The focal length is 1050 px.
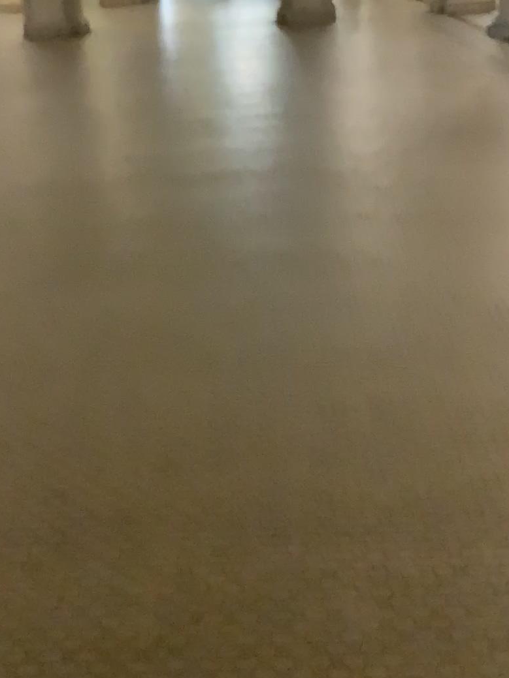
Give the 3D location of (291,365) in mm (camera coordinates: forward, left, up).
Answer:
(3836, -130, -95)

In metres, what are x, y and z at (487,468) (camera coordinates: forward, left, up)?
(3.08, -0.66, -0.37)

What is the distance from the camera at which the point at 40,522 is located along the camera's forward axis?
2.93 m

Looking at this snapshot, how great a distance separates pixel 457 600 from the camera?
2516 mm

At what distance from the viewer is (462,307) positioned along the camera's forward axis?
14.0ft

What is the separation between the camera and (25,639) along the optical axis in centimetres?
246

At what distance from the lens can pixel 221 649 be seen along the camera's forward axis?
7.84ft

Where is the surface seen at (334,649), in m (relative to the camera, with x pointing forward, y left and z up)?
(2.37, -0.17, -0.67)

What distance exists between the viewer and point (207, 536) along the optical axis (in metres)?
2.82

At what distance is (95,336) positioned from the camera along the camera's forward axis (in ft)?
13.7

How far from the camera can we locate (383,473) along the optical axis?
3091 mm

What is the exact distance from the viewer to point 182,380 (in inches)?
148
